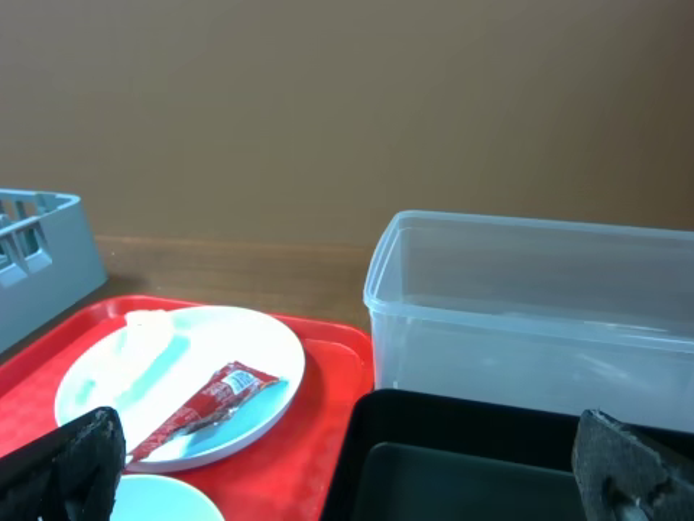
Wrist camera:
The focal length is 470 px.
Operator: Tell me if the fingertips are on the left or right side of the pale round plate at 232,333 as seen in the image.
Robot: right
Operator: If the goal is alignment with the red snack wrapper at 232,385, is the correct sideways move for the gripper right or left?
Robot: left
